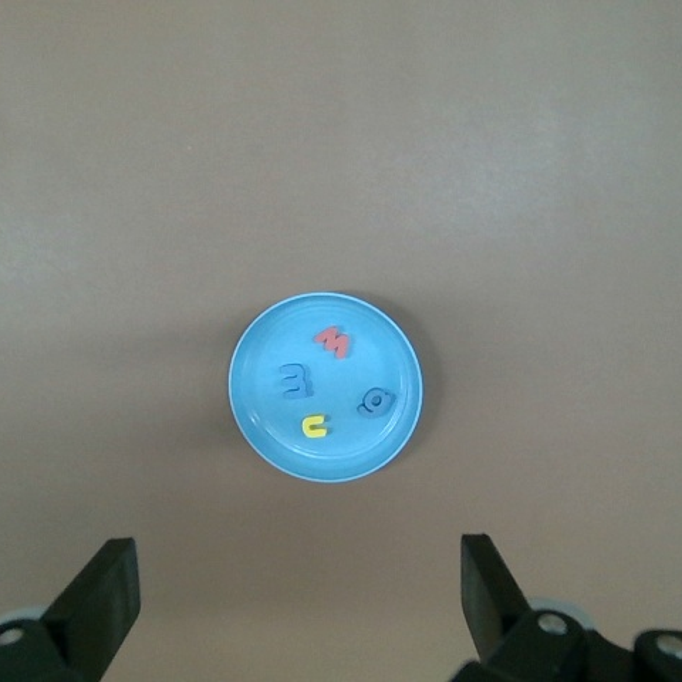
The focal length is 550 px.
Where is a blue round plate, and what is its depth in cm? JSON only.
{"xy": [326, 375], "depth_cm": 57.3}
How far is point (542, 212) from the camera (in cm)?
51.9
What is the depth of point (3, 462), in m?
0.650
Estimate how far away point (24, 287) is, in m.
0.603
